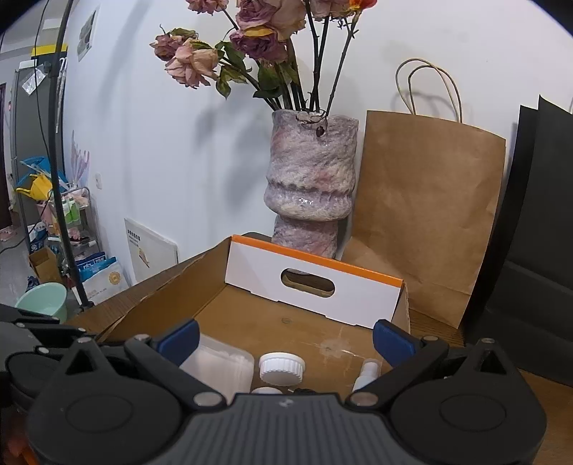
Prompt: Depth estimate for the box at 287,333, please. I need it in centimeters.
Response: The box at 287,333 sits about 29.6 cm away.

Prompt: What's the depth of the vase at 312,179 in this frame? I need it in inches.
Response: Roughly 13.1 in.

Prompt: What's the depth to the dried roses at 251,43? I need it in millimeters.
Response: Somewhere near 220 mm.

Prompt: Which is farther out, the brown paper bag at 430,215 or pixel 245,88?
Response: My answer is pixel 245,88.

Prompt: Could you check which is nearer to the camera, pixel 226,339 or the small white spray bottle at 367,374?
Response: Closer: the small white spray bottle at 367,374

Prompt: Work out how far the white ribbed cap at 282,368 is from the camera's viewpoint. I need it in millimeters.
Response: It's roughly 213 mm from the lens.

